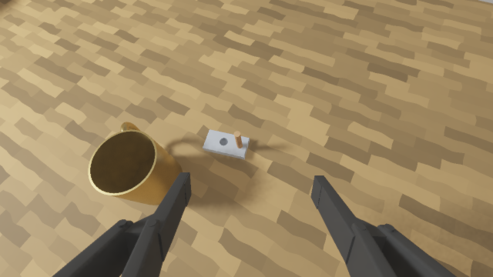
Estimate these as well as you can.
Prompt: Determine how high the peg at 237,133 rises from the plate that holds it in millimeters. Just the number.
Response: 43

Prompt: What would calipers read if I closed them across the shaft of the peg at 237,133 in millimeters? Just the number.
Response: 9

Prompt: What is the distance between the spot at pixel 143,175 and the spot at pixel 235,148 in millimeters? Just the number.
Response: 147

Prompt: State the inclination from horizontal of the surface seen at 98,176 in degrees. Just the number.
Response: 90

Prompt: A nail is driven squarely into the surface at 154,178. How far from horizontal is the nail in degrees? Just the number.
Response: 0

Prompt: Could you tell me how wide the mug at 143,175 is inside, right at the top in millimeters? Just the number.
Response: 75

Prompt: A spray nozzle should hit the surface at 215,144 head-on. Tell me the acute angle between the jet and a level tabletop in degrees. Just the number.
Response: 89

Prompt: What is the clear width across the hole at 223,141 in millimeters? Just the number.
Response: 14

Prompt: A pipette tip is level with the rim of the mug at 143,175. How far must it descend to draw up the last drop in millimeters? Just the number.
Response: 86

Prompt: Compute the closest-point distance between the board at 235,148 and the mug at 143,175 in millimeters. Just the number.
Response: 44

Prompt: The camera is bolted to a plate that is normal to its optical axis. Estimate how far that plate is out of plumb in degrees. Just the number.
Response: 65

